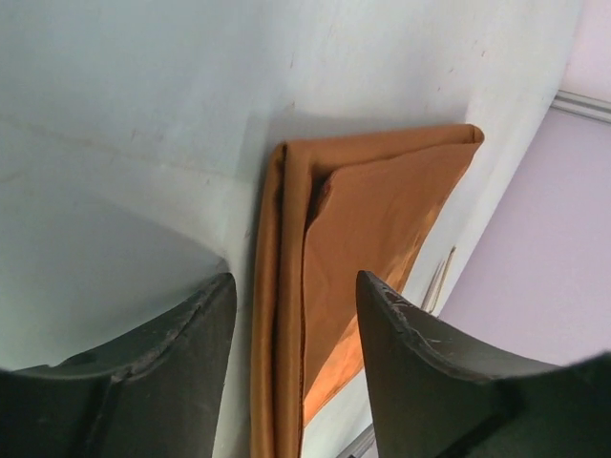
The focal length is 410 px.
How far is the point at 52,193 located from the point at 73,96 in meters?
0.02

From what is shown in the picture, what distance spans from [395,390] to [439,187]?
0.23 metres

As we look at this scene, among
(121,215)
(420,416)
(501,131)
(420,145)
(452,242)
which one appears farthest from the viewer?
(452,242)

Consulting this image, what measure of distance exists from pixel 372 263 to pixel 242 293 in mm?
120

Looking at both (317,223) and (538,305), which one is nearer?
(317,223)

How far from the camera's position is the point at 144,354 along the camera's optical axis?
7.4 cm

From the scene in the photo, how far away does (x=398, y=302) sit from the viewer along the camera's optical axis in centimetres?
10.8

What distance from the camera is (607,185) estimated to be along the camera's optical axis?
77.0 centimetres

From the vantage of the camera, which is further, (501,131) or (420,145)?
(501,131)

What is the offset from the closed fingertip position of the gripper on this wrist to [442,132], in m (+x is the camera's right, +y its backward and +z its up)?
(0.091, -0.108, 0.079)

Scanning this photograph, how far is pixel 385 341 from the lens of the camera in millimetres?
96

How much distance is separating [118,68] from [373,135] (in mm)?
126

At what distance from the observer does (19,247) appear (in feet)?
0.27

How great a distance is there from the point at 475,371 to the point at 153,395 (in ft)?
0.17

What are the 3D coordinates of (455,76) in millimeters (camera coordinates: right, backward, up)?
(94, -259, 95)

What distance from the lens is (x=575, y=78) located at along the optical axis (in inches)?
28.76

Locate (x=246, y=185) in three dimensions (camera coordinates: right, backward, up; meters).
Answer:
(-0.019, -0.135, 0.014)

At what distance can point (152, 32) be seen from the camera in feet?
0.28

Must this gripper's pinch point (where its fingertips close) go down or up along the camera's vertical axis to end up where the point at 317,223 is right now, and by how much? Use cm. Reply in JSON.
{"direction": "up", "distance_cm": 2.1}

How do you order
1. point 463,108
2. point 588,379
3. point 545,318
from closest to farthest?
point 588,379
point 463,108
point 545,318

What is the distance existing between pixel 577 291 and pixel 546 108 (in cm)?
34.1

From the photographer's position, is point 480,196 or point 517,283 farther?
point 517,283

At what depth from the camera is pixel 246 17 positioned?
104mm

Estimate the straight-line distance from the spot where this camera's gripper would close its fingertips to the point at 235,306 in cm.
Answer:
2.3

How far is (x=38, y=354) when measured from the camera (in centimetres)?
9.7

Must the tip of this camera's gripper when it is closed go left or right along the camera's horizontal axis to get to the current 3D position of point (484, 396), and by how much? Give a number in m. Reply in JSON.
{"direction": "right", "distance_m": 0.028}

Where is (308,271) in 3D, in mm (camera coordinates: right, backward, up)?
(1, -182, -19)
